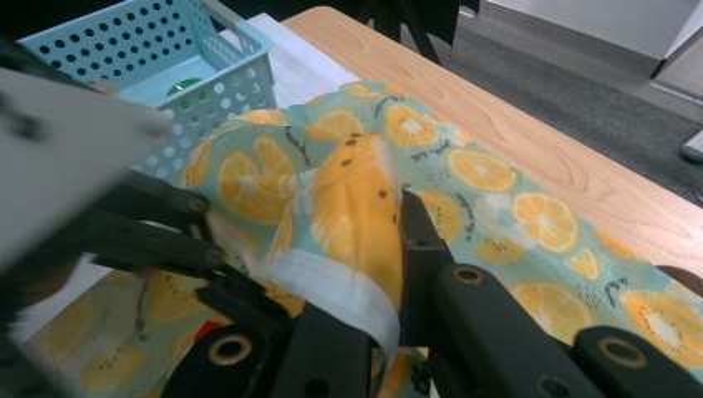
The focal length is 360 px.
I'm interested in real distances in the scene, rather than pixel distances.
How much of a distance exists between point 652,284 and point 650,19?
4.721 ft

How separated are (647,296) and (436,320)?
229 millimetres

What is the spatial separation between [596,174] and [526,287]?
5.98 inches

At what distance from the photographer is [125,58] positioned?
0.405m

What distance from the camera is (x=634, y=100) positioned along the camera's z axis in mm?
1250

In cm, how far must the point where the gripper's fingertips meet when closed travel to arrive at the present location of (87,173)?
10.0

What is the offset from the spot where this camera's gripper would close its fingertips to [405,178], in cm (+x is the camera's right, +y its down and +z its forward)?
(3.2, -2.2, 16.0)

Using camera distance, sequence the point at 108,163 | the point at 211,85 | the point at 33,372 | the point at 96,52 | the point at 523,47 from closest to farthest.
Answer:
the point at 33,372 < the point at 108,163 < the point at 211,85 < the point at 96,52 < the point at 523,47

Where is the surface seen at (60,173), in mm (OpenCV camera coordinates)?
(-93, -8, 115)

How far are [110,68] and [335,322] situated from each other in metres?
0.464

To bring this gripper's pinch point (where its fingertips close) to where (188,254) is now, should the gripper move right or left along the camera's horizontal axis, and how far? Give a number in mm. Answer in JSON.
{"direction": "left", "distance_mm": 65}

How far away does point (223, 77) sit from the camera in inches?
11.04

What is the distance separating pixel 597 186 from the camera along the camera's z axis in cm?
30.5

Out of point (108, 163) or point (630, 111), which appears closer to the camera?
point (108, 163)

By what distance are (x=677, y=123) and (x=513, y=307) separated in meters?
1.537

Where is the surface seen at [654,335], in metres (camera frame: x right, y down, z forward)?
(0.177, 0.080, 0.209)

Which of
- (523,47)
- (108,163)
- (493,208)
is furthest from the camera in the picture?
(523,47)

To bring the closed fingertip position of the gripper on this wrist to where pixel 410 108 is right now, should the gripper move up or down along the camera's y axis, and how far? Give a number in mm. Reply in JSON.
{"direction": "up", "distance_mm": 81}

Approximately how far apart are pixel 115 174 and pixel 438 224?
0.657ft

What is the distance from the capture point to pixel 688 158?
106.9cm

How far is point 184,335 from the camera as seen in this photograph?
0.754ft

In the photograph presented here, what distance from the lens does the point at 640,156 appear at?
3.624 ft

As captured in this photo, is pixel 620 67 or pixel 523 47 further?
pixel 523 47

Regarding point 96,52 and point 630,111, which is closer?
point 96,52

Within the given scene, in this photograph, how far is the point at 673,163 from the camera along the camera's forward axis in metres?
1.078

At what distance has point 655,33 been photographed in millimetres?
1226

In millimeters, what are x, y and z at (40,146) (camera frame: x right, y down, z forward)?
(-98, -16, 113)
